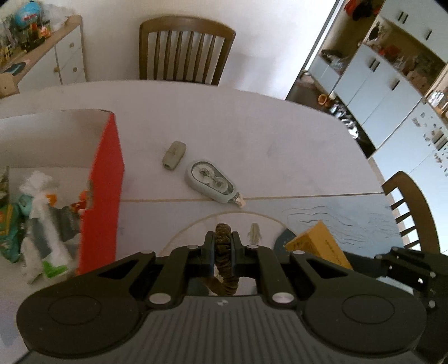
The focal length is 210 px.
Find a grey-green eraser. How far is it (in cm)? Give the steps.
Position in the image: (174, 154)
Opposite edges: (166, 150), (181, 159)
Size in pixels = √((181 - 166)² + (159 - 150)²) = 17 px
True size ≈ 2.7 cm
Distance = focal length × true size / size in pixels = 210 × 2.7 / 17 = 33.4 cm
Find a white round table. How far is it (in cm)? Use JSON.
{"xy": [252, 134], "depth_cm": 40.1}
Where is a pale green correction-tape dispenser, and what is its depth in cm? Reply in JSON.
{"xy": [211, 184], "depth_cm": 30.3}
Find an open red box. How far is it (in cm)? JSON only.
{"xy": [107, 193], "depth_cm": 20.5}
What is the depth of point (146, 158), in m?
0.312
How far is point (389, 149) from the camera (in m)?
1.542
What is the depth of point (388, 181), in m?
0.571
